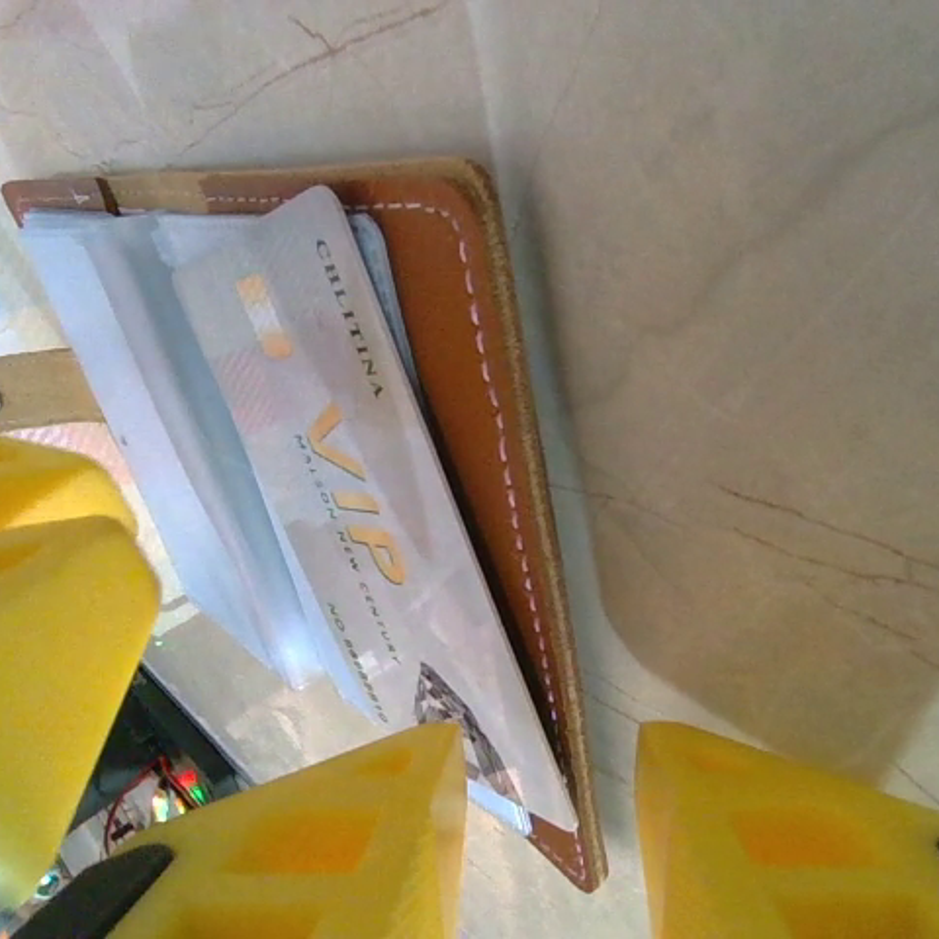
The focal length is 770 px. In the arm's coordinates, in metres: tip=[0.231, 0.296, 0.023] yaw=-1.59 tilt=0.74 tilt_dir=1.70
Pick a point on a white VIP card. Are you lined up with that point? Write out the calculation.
White VIP card: pixel (282, 312)
Where the gripper would land, going straight down: (574, 738)
Error right in the image ≈ -0.045 m
Error up in the image ≈ 0.046 m
Image right, in the arm's axes = (cos(yaw), sin(yaw)) = (cos(-1.59), sin(-1.59)) = (-0.019, -1.000)
Image up, in the arm's axes = (-sin(yaw), cos(yaw)) = (1.000, -0.019)
Move = error right × image right + error up × image up = -0.045 × (-0.019, -1.000) + 0.046 × (1.000, -0.019) = (0.047, 0.044) m
New position = tip + move = (0.231, 0.296) + (0.047, 0.044) = (0.278, 0.340) m
Distance to move = √(0.047² + 0.044²) = 0.064 m
Lined up (within 0.02 m)? 0.064 ≥ 0.02, so no
